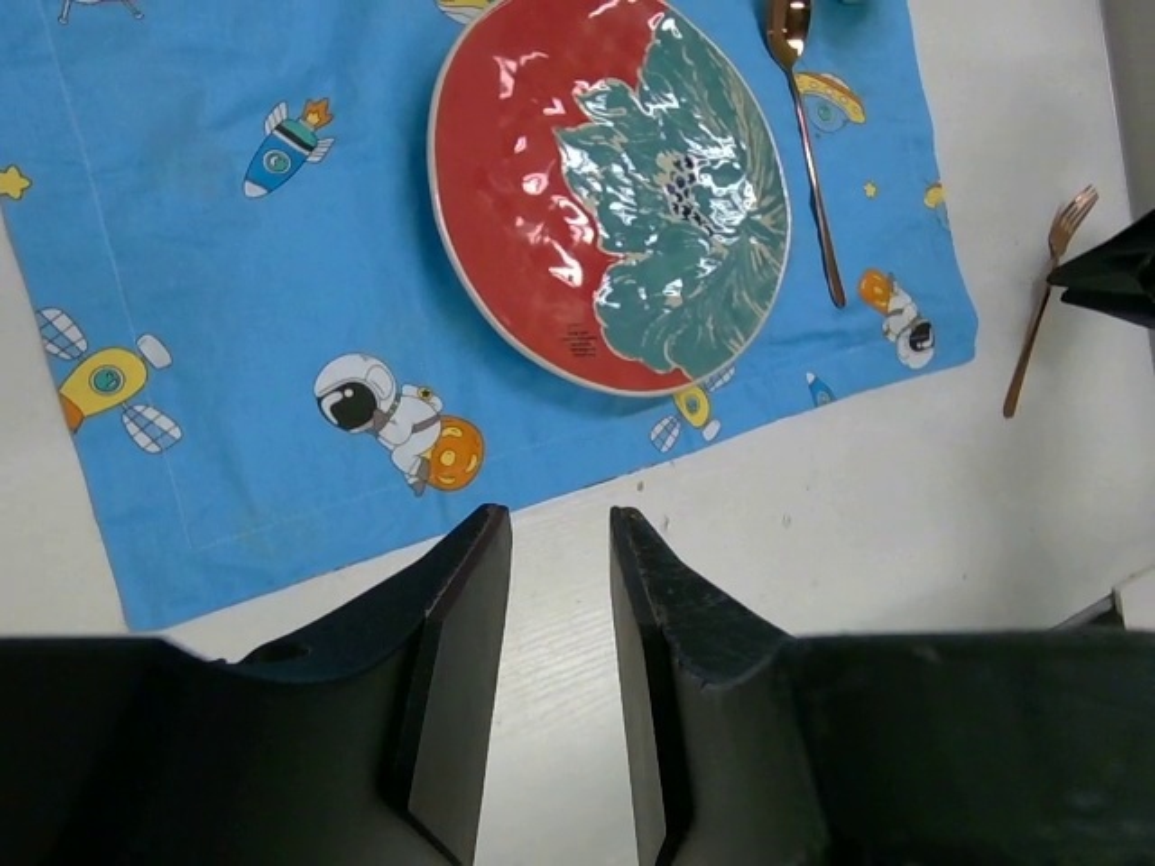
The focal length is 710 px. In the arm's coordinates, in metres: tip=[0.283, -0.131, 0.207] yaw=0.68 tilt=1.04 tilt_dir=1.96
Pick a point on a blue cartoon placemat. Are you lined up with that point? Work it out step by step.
Blue cartoon placemat: at (246, 293)
Spot straight below the gripper: (380, 511)
Offset right in the image ≈ -0.060 m
Offset up in the image ≈ 0.093 m
Image right, in the arm's axes = (cos(yaw), sin(yaw)) = (cos(0.68), sin(0.68)) = (0.778, 0.629)
Image up, in the arm's axes = (-sin(yaw), cos(yaw)) = (-0.629, 0.778)
Move = offset right · image right + offset up · image up = -0.060 · (0.778, 0.629) + 0.093 · (-0.629, 0.778) = (-0.105, 0.035) m
New position = tip + move = (0.283, -0.131) + (-0.105, 0.035) = (0.178, -0.096) m
Length of the move = √((-0.105)² + 0.035²) = 0.111 m
Lined up (within 0.02 m)? 0.111 ≥ 0.02, so no
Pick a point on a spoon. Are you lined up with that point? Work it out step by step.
Spoon: at (787, 27)
Spot straight below the gripper: (380, 511)
Offset right in the image ≈ 0.235 m
Offset up in the image ≈ 0.295 m
Image right, in the arm's axes = (cos(yaw), sin(yaw)) = (cos(0.68), sin(0.68)) = (0.778, 0.629)
Image up, in the arm's axes = (-sin(yaw), cos(yaw)) = (-0.629, 0.778)
Move = offset right · image right + offset up · image up = 0.235 · (0.778, 0.629) + 0.295 · (-0.629, 0.778) = (-0.003, 0.377) m
New position = tip + move = (0.283, -0.131) + (-0.003, 0.377) = (0.280, 0.246) m
Length of the move = √((-0.003)² + 0.377²) = 0.377 m
Lined up (within 0.02 m)? 0.377 ≥ 0.02, so no
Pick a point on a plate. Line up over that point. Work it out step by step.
Plate: at (610, 206)
Spot straight below the gripper: (380, 511)
Offset right in the image ≈ 0.114 m
Offset up in the image ≈ 0.160 m
Image right, in the arm's axes = (cos(yaw), sin(yaw)) = (cos(0.68), sin(0.68)) = (0.778, 0.629)
Image up, in the arm's axes = (-sin(yaw), cos(yaw)) = (-0.629, 0.778)
Move = offset right · image right + offset up · image up = 0.114 · (0.778, 0.629) + 0.160 · (-0.629, 0.778) = (-0.012, 0.196) m
New position = tip + move = (0.283, -0.131) + (-0.012, 0.196) = (0.271, 0.065) m
Length of the move = √((-0.012)² + 0.196²) = 0.196 m
Lined up already (within 0.02 m)? 0.196 ≥ 0.02, so no
